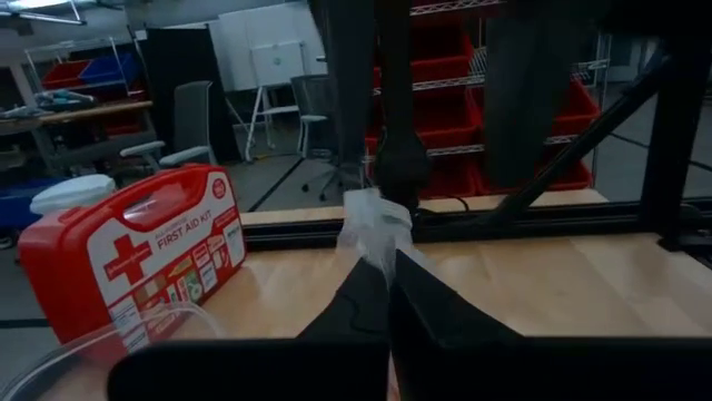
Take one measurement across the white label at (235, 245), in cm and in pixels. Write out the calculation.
Real size ≈ 6.2 cm
Opposite edges: (230, 223), (240, 261)
Size in pixels = √((240 − 230)² + (261 − 223)²) = 39 px
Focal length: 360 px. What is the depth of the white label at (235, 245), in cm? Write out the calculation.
Depth = focal length × real size / size in pixels = 360 × 6.2 / 39 = 57.2 cm
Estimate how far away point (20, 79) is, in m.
3.677
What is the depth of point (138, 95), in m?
3.708
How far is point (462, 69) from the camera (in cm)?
174.1
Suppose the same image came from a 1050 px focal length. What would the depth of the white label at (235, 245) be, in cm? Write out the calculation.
Depth = focal length × real size / size in pixels = 1050 × 6.2 / 39 = 166.9 cm
